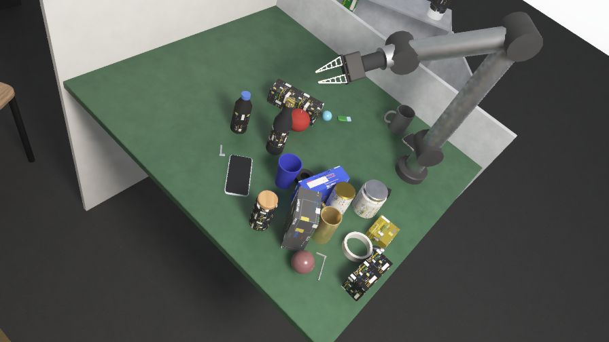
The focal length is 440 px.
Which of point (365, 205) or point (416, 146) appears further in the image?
point (416, 146)

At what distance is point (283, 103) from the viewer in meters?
1.61

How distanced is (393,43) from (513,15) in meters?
0.32

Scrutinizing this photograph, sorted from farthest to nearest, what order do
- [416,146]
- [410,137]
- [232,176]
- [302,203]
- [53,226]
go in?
1. [53,226]
2. [410,137]
3. [416,146]
4. [232,176]
5. [302,203]

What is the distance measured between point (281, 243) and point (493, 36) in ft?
2.64

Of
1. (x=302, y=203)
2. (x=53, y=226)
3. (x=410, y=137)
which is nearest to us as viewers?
(x=302, y=203)

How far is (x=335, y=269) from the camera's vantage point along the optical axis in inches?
50.57

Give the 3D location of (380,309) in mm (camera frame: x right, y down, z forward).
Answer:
(368, 675, 2128)

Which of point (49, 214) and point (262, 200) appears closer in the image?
point (262, 200)

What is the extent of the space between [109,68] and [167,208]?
82.7 cm

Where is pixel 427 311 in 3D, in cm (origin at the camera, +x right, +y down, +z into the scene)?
(61.7, 70.6, 219.2)

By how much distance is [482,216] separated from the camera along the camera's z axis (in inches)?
106.08

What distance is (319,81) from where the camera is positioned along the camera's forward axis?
1.25 m

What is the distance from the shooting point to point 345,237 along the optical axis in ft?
4.37

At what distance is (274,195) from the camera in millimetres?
1218

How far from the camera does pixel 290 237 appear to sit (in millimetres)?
1226

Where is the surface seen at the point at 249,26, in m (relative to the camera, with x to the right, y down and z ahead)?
(-0.236, -0.622, 1.887)

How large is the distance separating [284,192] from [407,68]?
1.757ft

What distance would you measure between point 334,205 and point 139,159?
23.89 inches

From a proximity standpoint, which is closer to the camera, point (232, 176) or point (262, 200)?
point (262, 200)

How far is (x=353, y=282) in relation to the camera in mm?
1205

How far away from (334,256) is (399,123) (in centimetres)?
63.8

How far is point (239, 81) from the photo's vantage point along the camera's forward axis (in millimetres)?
1662
